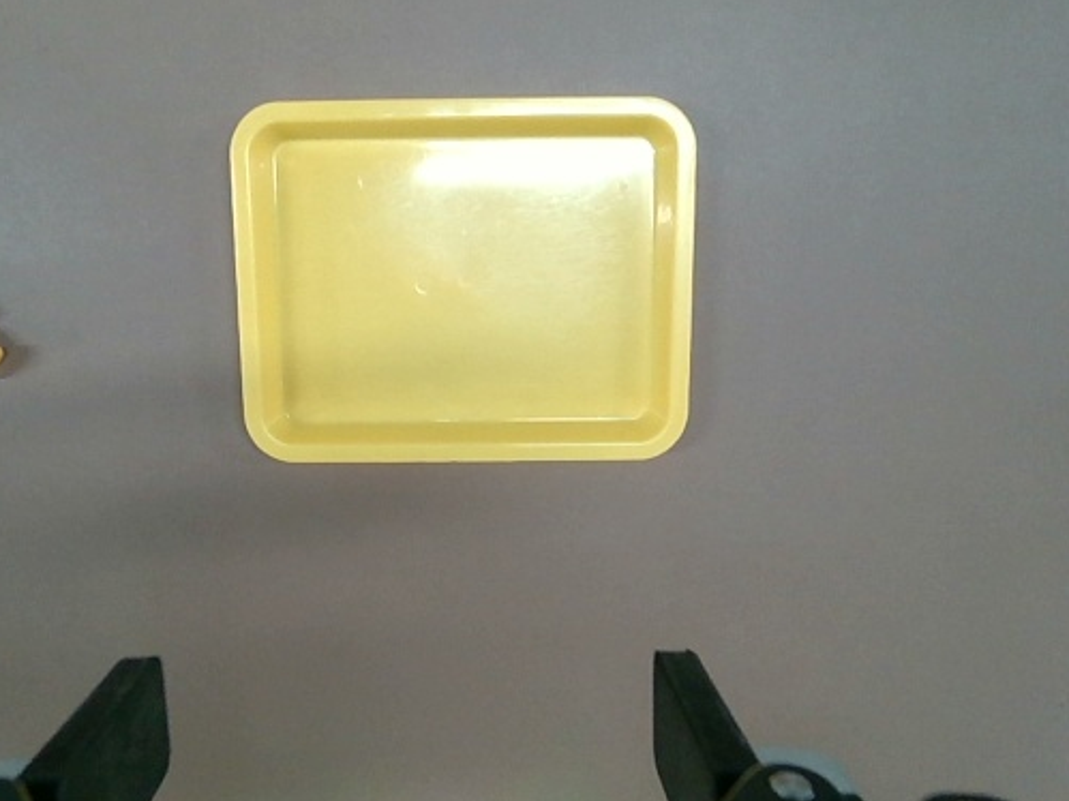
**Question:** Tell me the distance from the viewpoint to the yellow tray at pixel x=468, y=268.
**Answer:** 62.8 centimeters

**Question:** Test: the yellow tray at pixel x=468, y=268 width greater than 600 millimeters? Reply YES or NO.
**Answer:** NO

